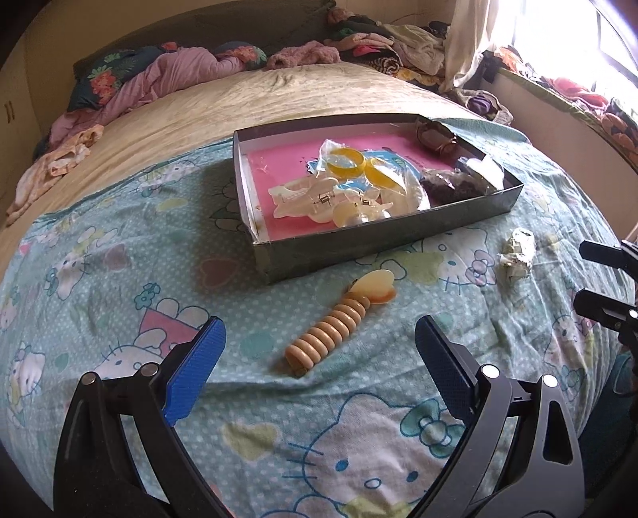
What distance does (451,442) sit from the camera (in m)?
0.10

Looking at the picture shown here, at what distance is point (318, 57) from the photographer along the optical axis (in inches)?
41.68

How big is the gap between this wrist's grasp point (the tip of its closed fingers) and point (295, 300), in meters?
0.03

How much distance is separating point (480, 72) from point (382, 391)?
2154mm

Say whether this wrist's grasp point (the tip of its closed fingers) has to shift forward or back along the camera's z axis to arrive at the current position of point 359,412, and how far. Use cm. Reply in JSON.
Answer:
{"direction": "back", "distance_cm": 1.8}

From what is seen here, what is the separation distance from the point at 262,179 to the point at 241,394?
0.22 m

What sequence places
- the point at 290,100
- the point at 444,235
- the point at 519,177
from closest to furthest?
the point at 444,235
the point at 519,177
the point at 290,100

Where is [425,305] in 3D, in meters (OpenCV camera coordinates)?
(0.072, 0.035, 0.152)

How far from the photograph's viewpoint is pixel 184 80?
35.13 inches

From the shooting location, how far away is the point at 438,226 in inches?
7.54

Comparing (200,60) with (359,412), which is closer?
(359,412)

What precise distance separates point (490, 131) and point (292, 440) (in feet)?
2.09

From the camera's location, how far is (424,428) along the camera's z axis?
104 millimetres

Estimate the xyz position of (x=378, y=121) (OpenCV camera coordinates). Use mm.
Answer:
(94, -207, 336)

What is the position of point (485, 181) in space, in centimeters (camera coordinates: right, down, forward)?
(15.6, -6.7, 18.4)

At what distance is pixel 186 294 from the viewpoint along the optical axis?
6.35 inches

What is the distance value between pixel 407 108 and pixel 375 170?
1.426ft

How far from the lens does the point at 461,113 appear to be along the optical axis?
52.3cm

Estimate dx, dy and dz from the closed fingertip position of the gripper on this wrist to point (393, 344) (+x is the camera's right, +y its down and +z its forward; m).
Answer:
(0.046, 0.020, 0.006)

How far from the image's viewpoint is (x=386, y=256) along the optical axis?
0.18 m

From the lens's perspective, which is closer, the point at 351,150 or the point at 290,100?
the point at 351,150

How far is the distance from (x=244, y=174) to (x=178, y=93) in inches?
42.28

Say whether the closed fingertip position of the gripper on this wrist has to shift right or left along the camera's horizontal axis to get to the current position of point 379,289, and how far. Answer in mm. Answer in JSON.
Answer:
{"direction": "right", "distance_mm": 38}

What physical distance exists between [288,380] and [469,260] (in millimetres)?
167

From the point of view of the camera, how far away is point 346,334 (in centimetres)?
13.3

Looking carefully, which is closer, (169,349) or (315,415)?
(315,415)

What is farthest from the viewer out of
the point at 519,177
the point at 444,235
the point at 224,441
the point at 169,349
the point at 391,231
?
the point at 519,177
